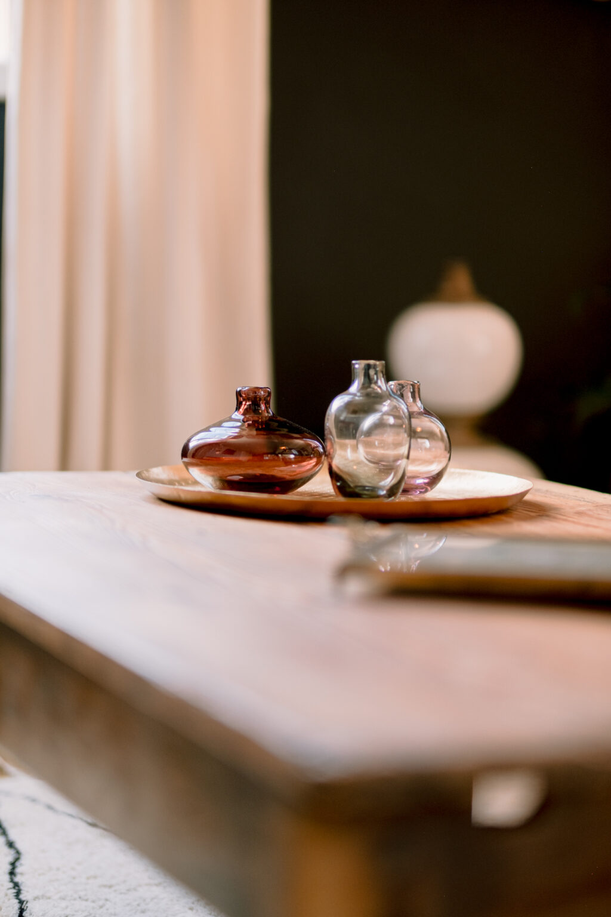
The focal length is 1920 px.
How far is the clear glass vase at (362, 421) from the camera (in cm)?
146.6
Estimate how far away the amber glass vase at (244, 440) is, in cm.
150.9
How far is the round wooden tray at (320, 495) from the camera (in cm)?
144.3
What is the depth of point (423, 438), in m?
1.53
